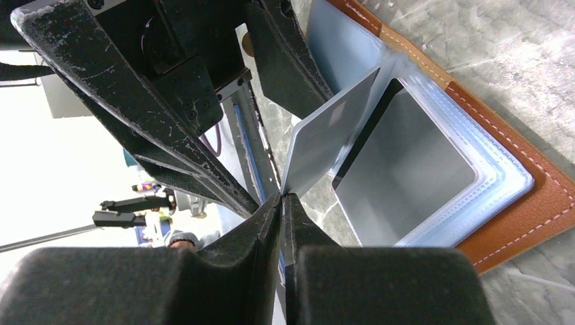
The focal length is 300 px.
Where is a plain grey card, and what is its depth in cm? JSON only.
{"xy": [324, 131], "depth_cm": 13.3}
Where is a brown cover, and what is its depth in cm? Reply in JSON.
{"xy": [538, 217], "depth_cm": 9.1}
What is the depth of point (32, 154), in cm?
238.0
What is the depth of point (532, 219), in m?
0.09
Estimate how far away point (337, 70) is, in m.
0.16
